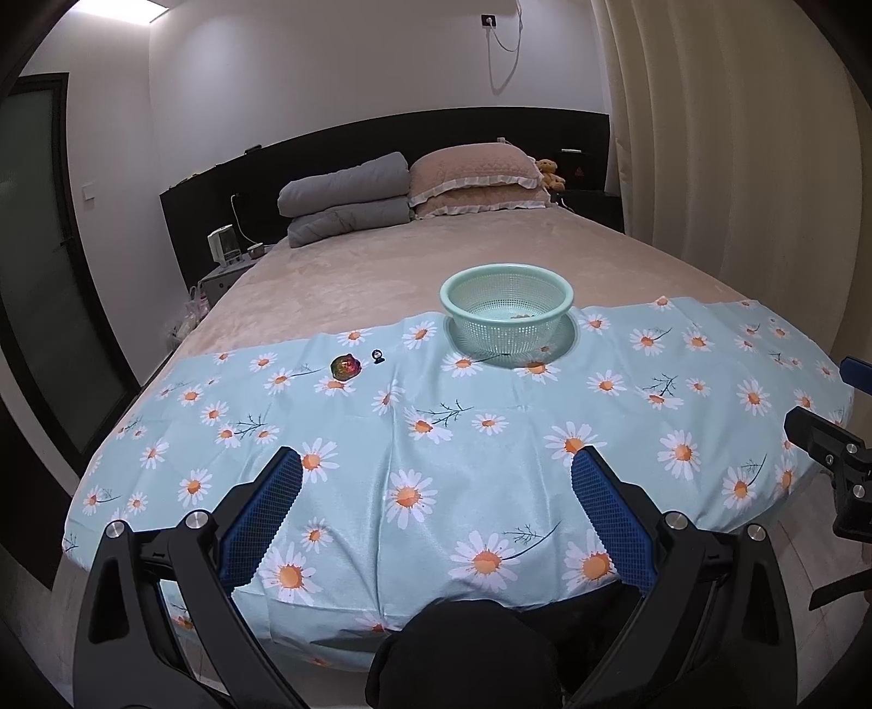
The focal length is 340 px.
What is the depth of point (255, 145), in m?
1.536
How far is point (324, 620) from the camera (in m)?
0.223
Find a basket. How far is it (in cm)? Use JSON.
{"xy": [507, 308], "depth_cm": 59.7}
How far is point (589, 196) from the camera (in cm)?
163.2
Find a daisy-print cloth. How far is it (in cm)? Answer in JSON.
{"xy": [437, 458], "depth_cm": 33.9}
